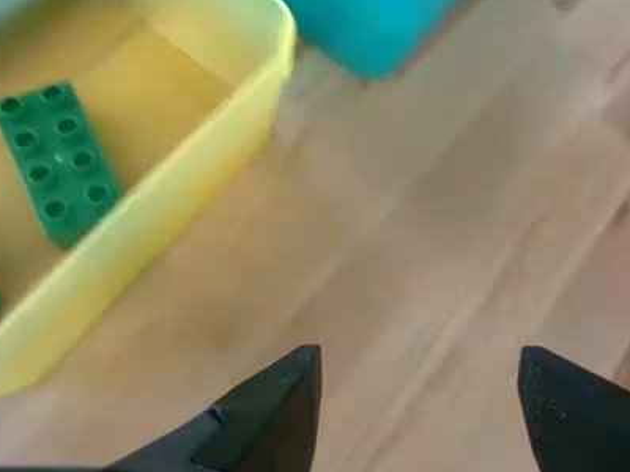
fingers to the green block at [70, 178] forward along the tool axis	10.6 cm
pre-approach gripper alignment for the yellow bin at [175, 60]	left by 11.1 cm, up by 7.3 cm
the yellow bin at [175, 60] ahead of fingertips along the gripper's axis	16.9 cm
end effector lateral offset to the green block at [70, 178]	left by 13.5 cm
